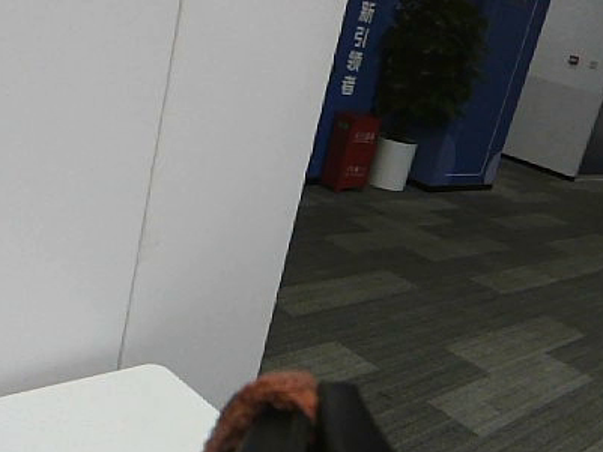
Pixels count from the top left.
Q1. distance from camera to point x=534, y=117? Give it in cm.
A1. Roughly 769.2 cm.

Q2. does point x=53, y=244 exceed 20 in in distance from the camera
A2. yep

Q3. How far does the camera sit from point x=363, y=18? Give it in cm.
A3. Point x=363, y=18 sits about 540.6 cm away.

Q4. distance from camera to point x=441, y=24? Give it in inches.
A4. Its depth is about 217.8 in.

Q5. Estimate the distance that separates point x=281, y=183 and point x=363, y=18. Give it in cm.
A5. Around 427.3 cm.

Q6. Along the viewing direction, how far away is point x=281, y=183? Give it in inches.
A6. Somewhere near 55.3 in.

